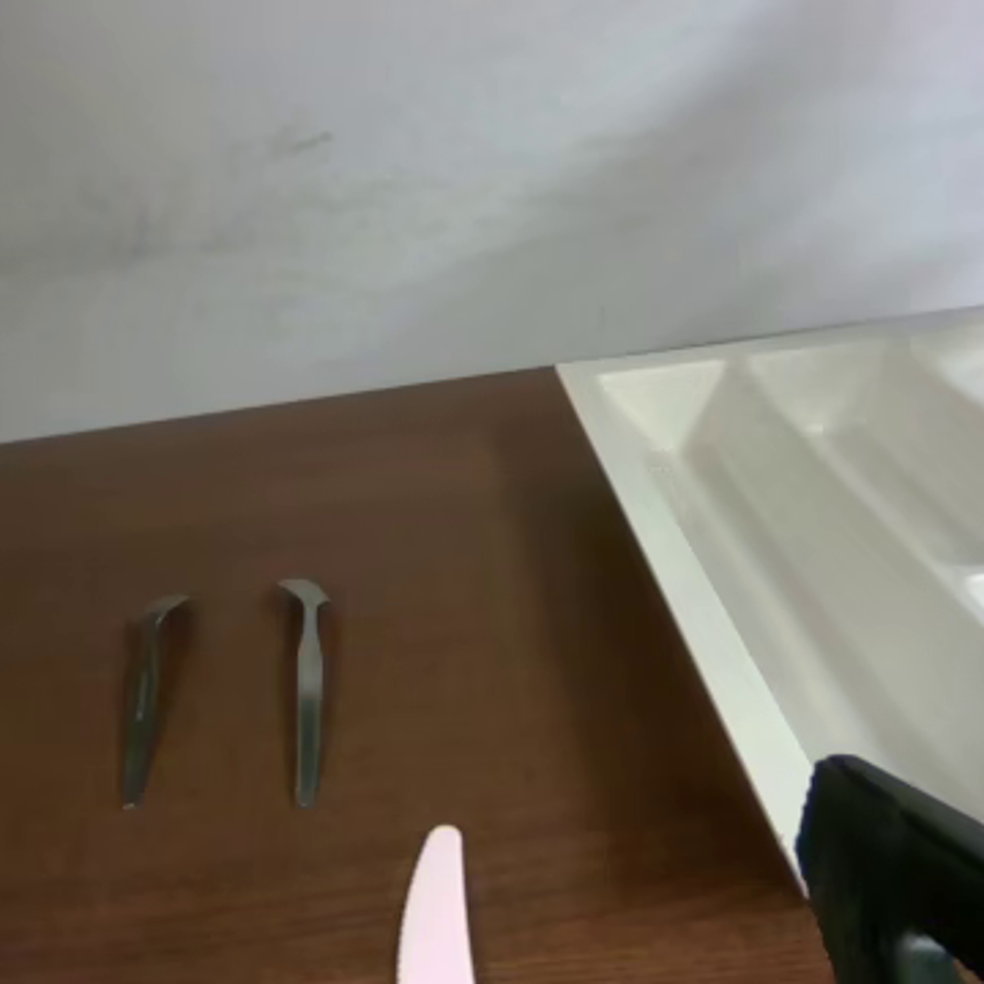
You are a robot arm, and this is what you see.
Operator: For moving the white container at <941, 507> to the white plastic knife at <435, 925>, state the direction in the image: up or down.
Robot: down
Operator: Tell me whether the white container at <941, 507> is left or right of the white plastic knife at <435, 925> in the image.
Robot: right
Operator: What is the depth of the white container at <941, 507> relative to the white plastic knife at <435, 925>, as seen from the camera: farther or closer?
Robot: farther
